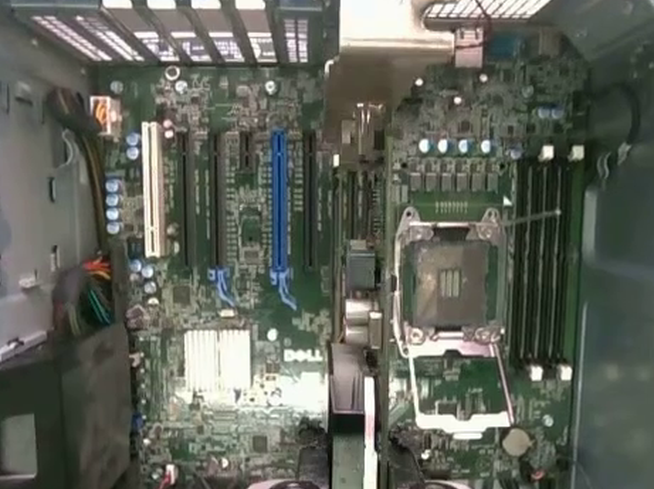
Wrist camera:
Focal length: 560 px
Taking the top-left corner as the origin, which would have the maximum y pixel coordinate, the white connector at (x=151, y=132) or the square CPU socket? -> The square CPU socket.
Between the white connector and the square CPU socket, which has the smaller pixel column number, counting from the image's left edge: the white connector or the square CPU socket? -> The white connector.
With scissors working up from the picture's bottom, which of the square CPU socket or the white connector do they reach first? -> The square CPU socket.
Cutting a strip off one side of this photo to lose the white connector but keep the square CPU socket, which side should I cut, left or right? -> Left.
